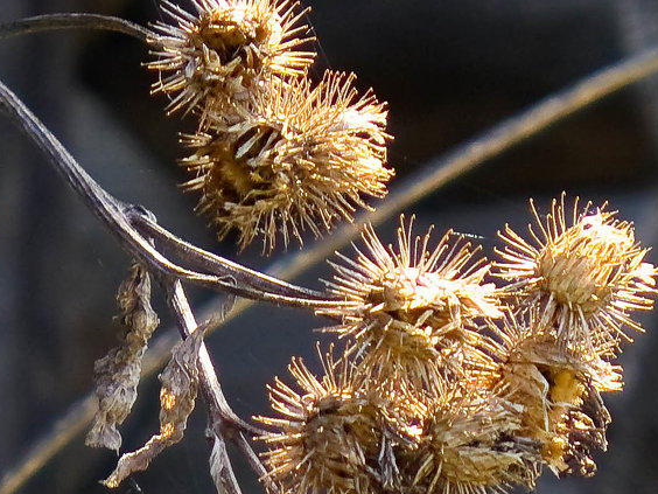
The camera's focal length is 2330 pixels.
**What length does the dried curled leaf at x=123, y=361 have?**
0.021 m

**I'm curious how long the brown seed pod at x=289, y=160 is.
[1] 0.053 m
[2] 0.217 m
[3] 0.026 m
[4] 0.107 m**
[3] 0.026 m

